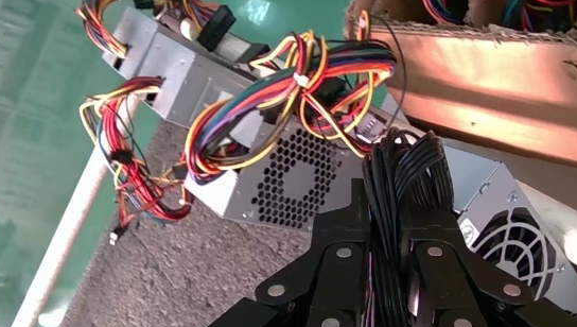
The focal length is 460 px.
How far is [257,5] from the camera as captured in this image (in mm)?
2141

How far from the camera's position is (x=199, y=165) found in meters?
0.27

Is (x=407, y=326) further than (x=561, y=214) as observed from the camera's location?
No

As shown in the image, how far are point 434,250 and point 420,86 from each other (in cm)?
25.4

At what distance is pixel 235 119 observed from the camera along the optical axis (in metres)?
0.27

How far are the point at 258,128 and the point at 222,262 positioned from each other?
26.6 cm

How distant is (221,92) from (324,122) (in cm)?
13.4

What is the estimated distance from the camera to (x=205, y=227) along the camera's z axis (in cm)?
57.2

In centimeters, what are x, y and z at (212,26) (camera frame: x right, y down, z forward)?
(-7.6, -14.1, 49.9)

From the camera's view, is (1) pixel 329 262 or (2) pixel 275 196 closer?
(1) pixel 329 262

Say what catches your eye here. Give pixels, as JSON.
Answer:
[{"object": "block", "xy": [524, 243]}]

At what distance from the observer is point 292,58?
0.914ft

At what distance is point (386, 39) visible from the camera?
0.33 m

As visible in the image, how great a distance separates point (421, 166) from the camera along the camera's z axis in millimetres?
155

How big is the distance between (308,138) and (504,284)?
0.25 meters

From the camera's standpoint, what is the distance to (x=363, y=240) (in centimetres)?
12.8

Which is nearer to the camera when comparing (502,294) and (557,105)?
(502,294)

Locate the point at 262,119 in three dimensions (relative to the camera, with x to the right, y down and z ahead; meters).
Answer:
(-0.016, -0.029, 0.315)
